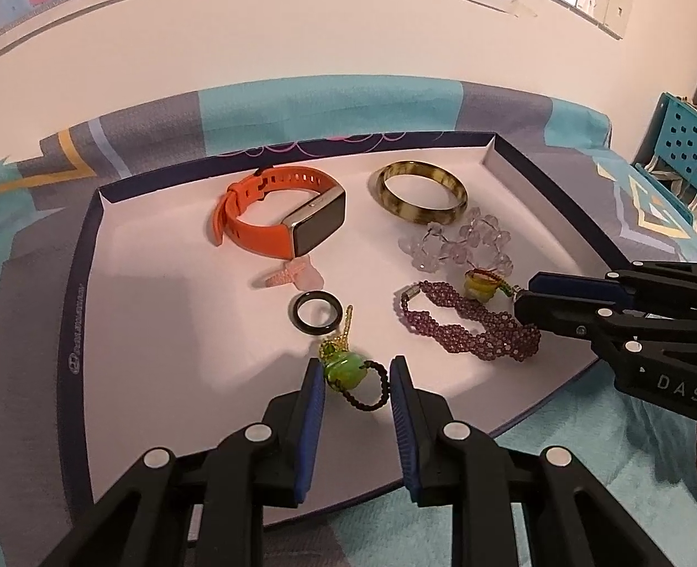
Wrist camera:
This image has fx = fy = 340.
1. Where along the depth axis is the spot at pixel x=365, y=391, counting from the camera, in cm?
I'd estimate 13.0 cm.
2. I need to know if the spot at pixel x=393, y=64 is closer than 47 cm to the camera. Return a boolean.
true
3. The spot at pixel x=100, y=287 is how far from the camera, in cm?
It's about 13.7 cm away.
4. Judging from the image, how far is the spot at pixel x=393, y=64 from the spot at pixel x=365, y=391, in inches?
Somewhere around 11.2 in.
